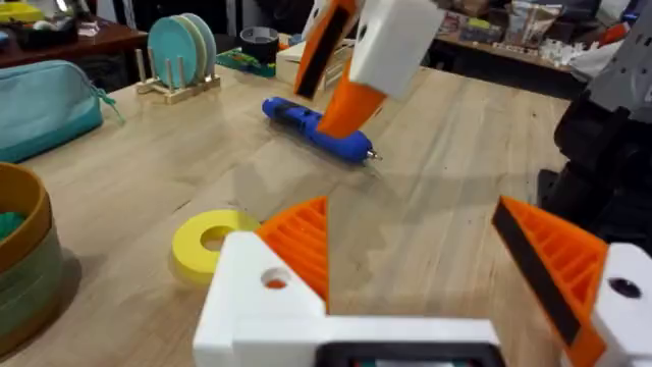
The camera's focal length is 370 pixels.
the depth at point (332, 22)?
11.3 inches.
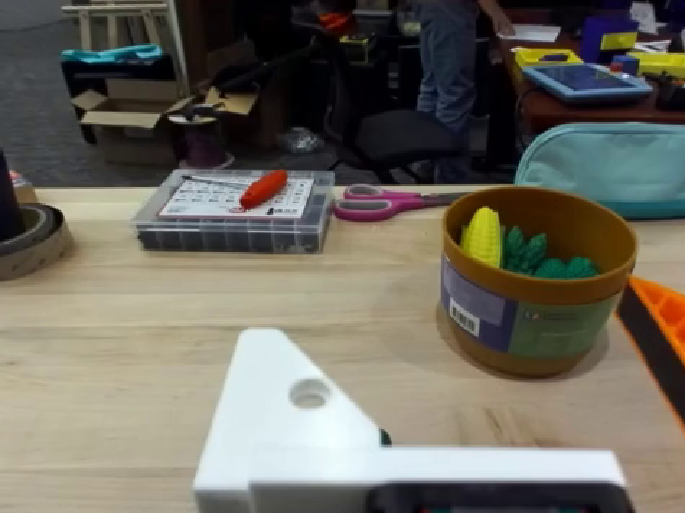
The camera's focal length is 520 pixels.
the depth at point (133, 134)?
130.9 inches.
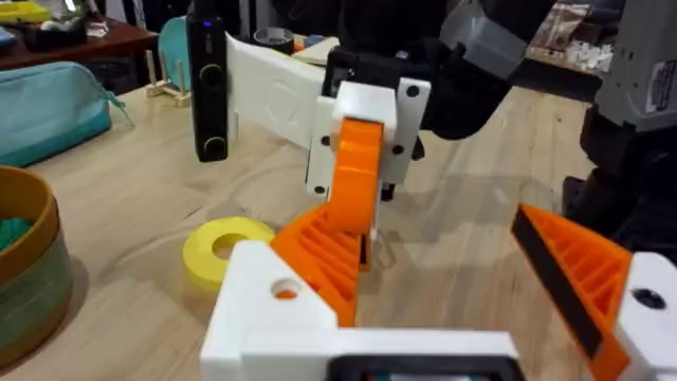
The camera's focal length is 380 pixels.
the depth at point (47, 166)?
18.8 inches.
